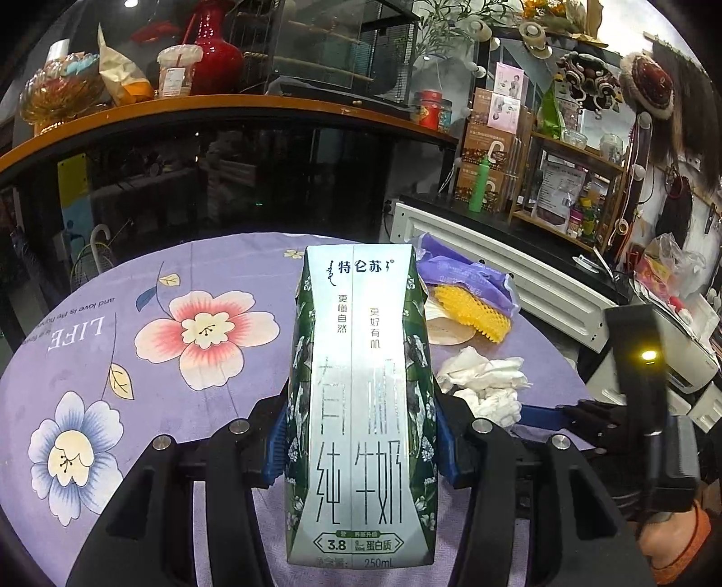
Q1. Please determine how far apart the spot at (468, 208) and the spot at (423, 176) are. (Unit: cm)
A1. 46.8 cm

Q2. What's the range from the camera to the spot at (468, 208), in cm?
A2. 85.9 cm

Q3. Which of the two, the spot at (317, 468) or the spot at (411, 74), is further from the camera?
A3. The spot at (411, 74)

